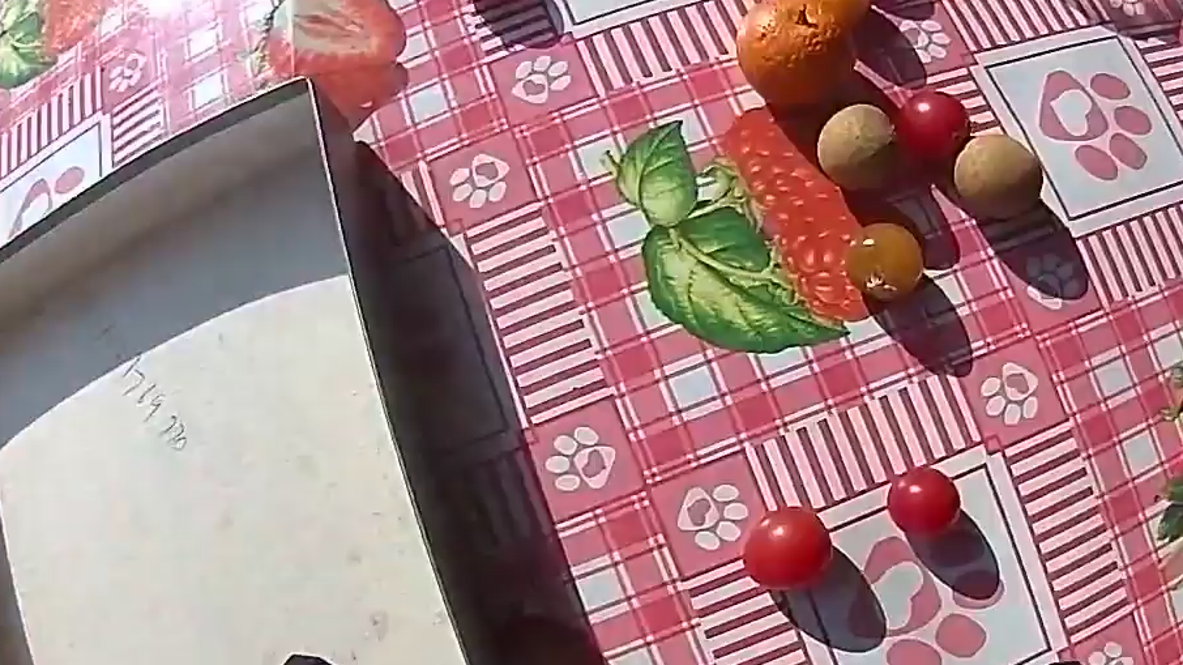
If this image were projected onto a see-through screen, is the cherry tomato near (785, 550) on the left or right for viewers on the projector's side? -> Right.
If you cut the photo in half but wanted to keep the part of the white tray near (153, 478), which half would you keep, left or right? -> Left.
